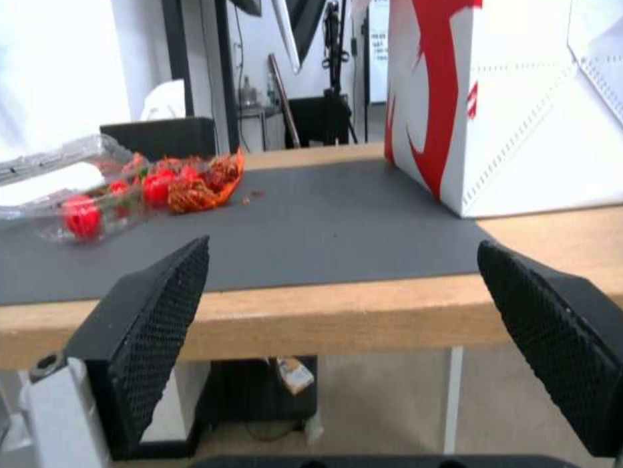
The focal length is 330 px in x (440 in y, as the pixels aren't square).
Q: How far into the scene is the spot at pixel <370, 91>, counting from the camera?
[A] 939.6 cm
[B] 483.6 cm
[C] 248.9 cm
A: C
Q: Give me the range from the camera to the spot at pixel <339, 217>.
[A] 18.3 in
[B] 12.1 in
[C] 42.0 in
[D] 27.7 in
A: B
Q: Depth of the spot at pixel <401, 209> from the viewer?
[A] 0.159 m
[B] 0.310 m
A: B
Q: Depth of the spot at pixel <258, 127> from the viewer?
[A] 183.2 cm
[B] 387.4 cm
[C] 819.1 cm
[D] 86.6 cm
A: A
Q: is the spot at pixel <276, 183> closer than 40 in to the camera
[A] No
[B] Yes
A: B
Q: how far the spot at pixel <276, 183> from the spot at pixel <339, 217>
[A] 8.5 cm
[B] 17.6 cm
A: B
